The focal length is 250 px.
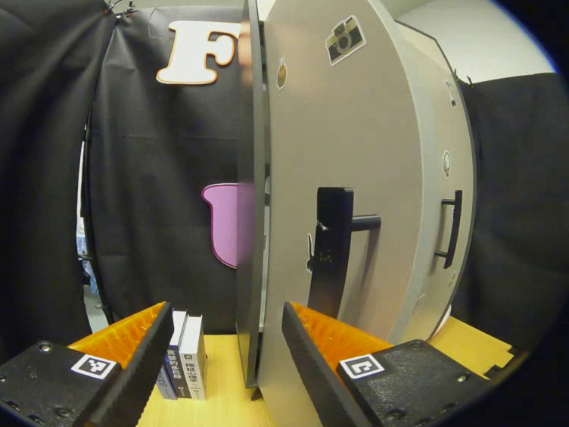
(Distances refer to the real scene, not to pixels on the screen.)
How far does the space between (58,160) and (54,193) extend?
0.321 ft

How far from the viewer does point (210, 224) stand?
26.33 inches

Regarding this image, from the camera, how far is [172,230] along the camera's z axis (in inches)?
25.14

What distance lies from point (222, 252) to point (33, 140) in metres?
0.630

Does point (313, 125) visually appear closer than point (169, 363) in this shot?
Yes

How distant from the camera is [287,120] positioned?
27.4cm

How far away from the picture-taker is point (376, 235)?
15.3cm

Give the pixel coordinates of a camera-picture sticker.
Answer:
(345, 40)

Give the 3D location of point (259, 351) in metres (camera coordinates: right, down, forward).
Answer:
(-0.031, 0.298, 0.390)

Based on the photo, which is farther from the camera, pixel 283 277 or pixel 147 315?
pixel 283 277

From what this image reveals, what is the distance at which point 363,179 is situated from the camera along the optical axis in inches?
6.45

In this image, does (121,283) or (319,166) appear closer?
(319,166)

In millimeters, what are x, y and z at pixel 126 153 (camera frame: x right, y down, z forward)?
(-433, -191, 549)

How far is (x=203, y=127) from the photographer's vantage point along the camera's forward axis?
1.989 feet

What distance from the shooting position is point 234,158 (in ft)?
2.108

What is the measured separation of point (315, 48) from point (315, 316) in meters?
0.258

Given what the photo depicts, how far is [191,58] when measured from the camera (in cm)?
54.1

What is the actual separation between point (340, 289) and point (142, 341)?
0.118 meters
